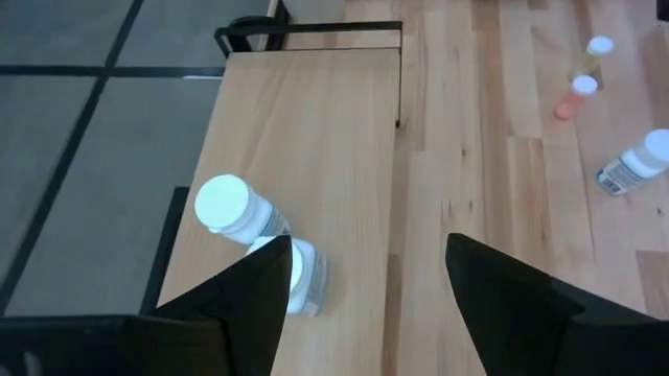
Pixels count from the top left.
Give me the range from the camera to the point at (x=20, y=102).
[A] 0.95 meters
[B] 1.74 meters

[B]

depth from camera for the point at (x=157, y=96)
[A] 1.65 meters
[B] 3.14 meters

[A]

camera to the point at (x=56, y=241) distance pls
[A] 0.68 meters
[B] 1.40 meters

[B]

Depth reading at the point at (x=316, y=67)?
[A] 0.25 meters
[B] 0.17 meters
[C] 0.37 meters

[C]

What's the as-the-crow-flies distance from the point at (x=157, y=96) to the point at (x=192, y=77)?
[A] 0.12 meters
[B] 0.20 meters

[B]

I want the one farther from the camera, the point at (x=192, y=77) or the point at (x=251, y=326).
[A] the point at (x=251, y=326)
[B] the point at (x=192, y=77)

[B]

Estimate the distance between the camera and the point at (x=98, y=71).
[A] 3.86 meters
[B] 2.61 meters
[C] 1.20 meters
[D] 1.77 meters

[D]

